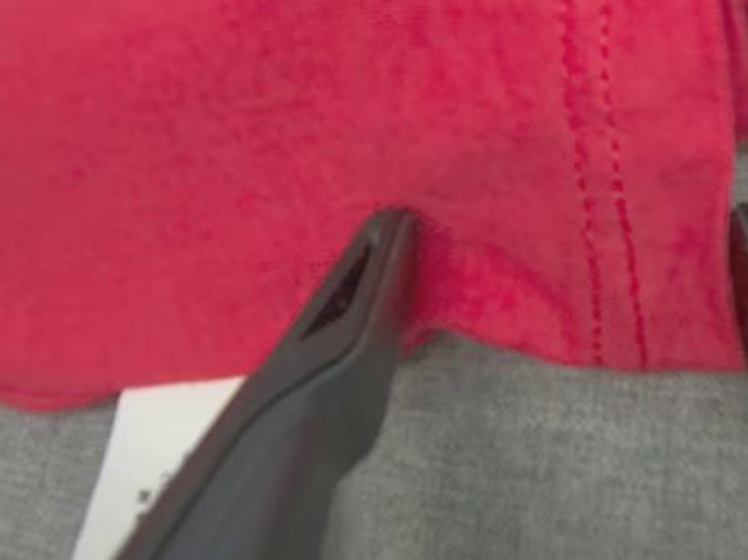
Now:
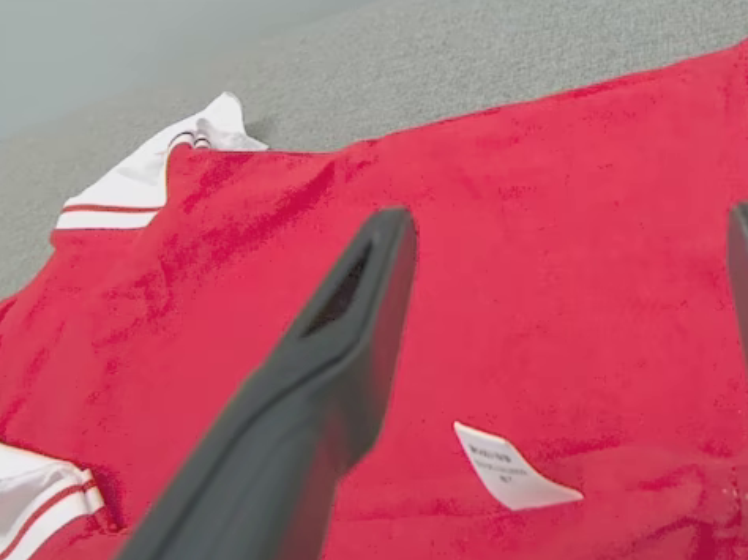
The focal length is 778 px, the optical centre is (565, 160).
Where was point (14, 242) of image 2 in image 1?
out of view
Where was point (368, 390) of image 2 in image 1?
on the gripper
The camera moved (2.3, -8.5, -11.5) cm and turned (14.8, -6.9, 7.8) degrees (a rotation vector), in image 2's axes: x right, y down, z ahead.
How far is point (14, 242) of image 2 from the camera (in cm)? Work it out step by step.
Same point in image 1: out of view, so can't triangulate
Estimated depth ≈ 46.8 cm
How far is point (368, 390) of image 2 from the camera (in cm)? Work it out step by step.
Same point in image 1: it moves with the camera, so can't triangulate
Estimated depth ≈ 8.5 cm
